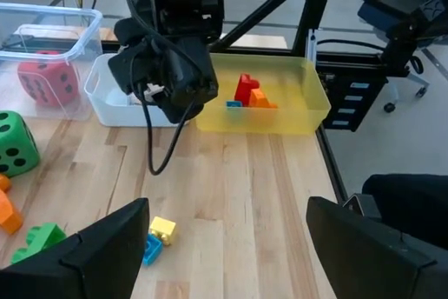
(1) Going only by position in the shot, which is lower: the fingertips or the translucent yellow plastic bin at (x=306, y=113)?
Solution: the fingertips
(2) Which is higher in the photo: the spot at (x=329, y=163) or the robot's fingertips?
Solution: the spot at (x=329, y=163)
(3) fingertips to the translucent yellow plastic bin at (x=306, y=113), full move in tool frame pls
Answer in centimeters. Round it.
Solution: 17 centimeters to the right / 4 centimeters down / 41 centimeters forward
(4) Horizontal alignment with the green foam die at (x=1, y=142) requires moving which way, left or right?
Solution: left
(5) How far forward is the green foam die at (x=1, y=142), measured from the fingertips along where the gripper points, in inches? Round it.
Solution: roughly 12 inches
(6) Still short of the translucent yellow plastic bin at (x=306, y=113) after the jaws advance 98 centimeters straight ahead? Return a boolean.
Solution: false
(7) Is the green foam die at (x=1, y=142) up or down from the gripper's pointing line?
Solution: down
